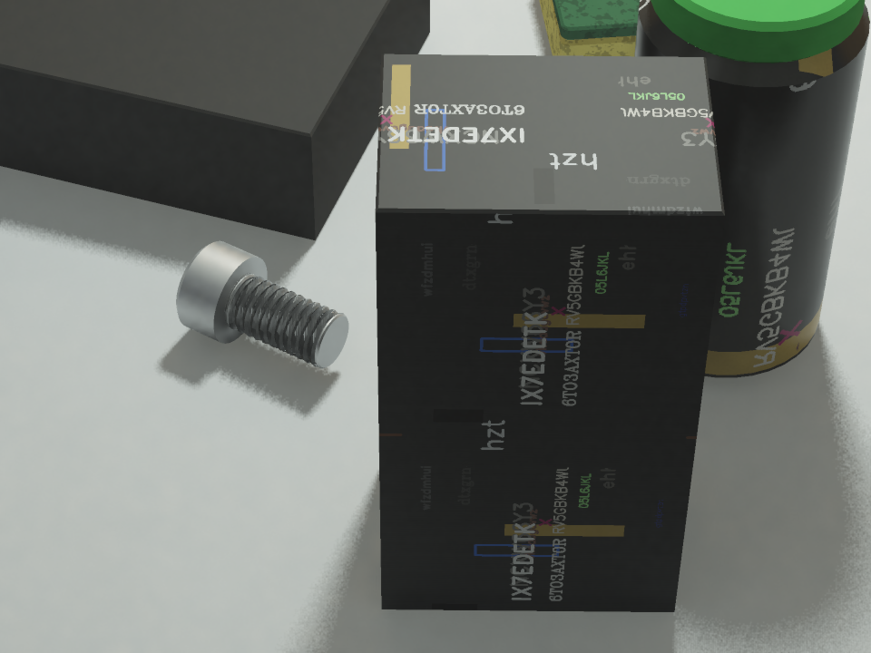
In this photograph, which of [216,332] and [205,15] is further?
[205,15]

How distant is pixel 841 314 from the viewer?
2.600ft

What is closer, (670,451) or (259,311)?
(670,451)

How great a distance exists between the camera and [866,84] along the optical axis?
2.886 ft

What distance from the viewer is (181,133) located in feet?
2.628

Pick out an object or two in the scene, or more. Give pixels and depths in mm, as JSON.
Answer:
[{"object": "box", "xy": [541, 326], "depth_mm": 615}]

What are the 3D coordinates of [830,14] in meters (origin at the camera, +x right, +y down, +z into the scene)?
(0.113, -0.089, 0.670)

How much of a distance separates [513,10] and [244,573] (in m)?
0.295

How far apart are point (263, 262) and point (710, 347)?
15.1 cm

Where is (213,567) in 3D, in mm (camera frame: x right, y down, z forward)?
(-68, 74, 713)

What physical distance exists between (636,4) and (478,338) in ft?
0.934

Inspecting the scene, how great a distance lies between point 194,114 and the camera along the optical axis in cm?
79.3

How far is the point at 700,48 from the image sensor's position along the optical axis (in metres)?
0.677

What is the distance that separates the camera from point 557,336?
2.027ft

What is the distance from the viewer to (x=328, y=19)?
2.711 feet

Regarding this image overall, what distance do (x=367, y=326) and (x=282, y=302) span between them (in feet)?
0.127

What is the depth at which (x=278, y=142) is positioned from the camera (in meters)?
0.789

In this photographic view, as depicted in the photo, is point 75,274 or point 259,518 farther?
point 75,274
